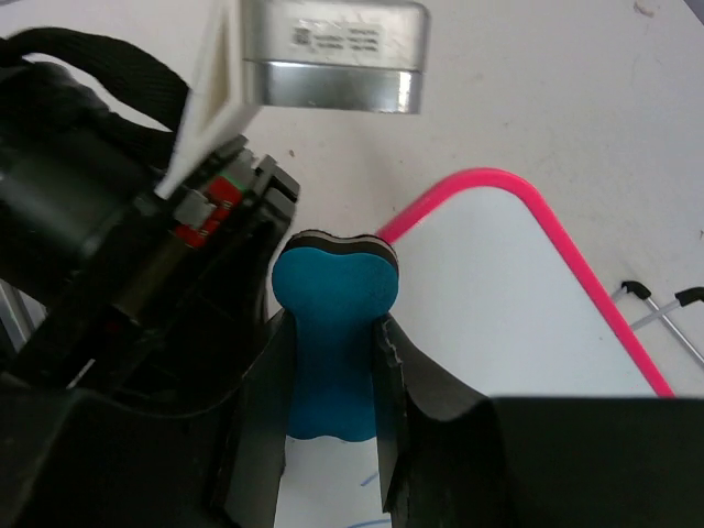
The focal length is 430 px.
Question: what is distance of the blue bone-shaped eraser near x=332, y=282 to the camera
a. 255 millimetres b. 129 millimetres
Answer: b

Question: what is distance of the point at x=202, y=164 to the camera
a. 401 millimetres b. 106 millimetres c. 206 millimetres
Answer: b

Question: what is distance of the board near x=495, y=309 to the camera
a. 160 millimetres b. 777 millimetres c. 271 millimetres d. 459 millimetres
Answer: a

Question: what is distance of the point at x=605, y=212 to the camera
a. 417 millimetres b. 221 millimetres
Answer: a

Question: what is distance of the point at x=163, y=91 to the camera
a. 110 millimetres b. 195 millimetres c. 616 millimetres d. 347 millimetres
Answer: a

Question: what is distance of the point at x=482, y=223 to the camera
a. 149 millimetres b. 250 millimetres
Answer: a

